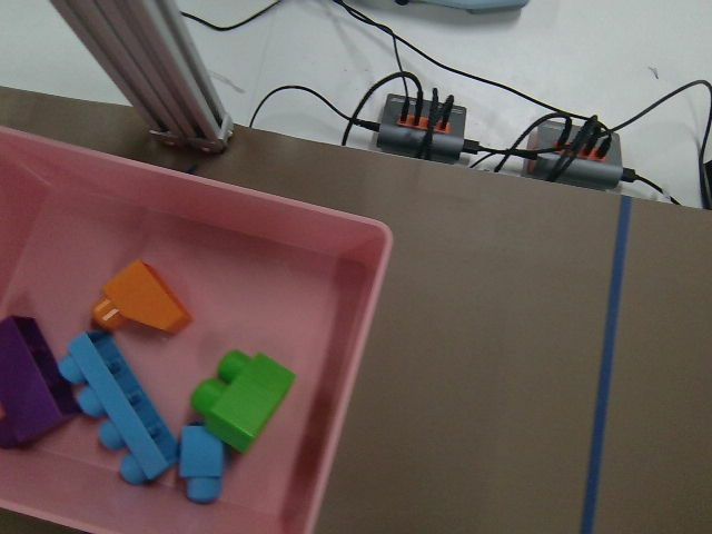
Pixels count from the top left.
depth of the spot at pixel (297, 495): 42 cm
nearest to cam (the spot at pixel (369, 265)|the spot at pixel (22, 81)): the spot at pixel (369, 265)
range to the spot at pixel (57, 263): 45 cm
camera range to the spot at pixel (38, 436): 42 cm
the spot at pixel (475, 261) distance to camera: 46 cm
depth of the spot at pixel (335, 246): 43 cm
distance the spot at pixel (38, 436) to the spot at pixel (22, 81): 42 cm
